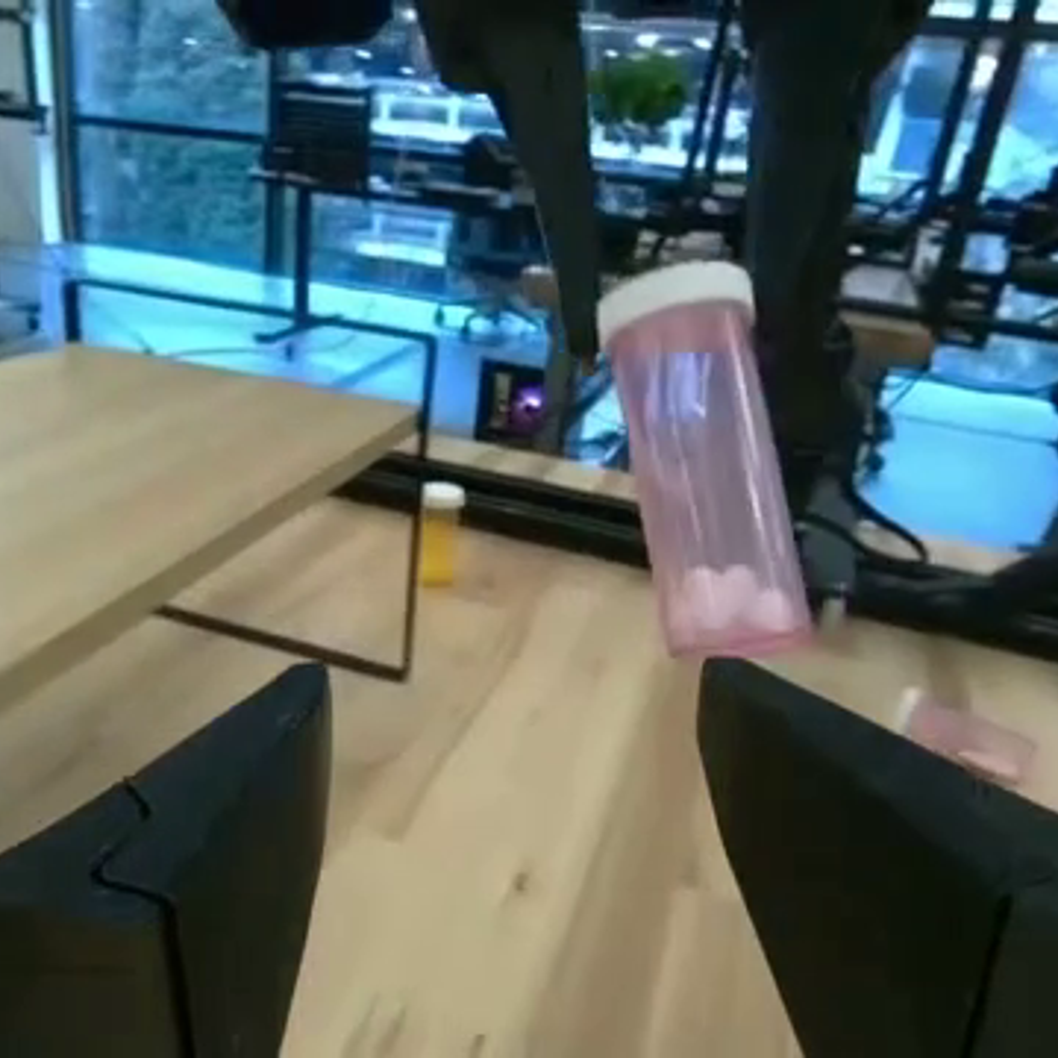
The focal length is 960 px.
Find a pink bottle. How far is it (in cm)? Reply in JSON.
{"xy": [674, 312], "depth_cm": 15.2}
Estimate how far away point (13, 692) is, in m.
0.22
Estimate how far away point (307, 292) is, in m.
4.57
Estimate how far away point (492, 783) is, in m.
0.43
